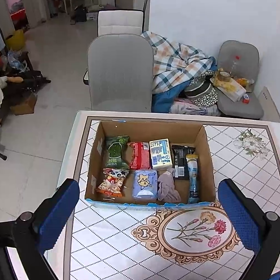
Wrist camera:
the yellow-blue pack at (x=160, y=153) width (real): 64 millimeters
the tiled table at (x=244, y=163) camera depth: 579 millimeters
